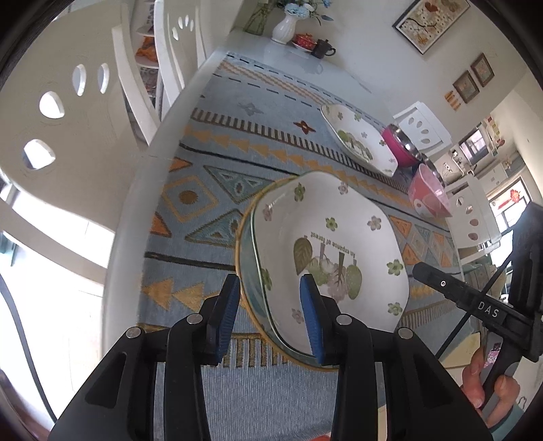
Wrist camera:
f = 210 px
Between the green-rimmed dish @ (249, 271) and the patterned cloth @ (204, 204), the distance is 9.7 cm.
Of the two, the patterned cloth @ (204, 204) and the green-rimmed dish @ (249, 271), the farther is the patterned cloth.
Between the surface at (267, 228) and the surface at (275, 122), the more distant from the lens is the surface at (275, 122).
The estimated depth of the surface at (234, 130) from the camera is 25.8 cm.
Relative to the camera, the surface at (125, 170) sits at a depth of 30.4 cm.
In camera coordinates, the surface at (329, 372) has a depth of 16.5 cm.
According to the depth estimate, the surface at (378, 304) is 17.0 cm from the camera.
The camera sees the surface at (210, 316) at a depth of 7.7 cm.
